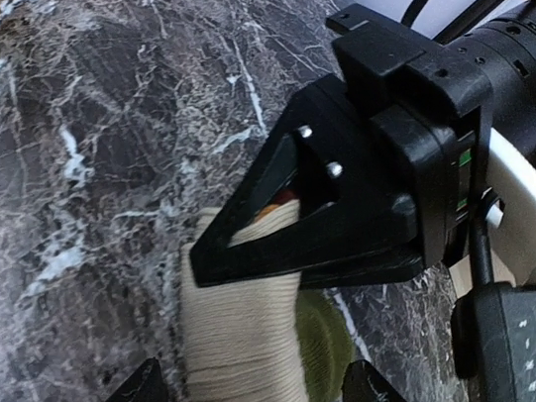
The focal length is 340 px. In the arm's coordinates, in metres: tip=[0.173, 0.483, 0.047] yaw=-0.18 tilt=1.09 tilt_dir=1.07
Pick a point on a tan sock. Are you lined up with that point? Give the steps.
Tan sock: pixel (243, 358)
Spot straight below the gripper: (247, 378)
Offset right in the image ≈ -0.001 m
Offset up in the image ≈ 0.007 m
Image right, in the arm's axes = (cos(yaw), sin(yaw)) = (cos(-0.18), sin(-0.18)) = (0.984, -0.179)
Image up, in the arm's axes = (-sin(yaw), cos(yaw)) = (0.179, 0.984)
Move = offset right * image right + offset up * image up = -0.001 * (0.984, -0.179) + 0.007 * (0.179, 0.984) = (0.000, 0.007) m
New position = tip + move = (0.173, 0.483) + (0.000, 0.007) = (0.173, 0.490) m
Distance to move = sqrt(0.000^2 + 0.007^2) = 0.007 m
Lined up (within 0.02 m)? 0.007 < 0.02, so yes
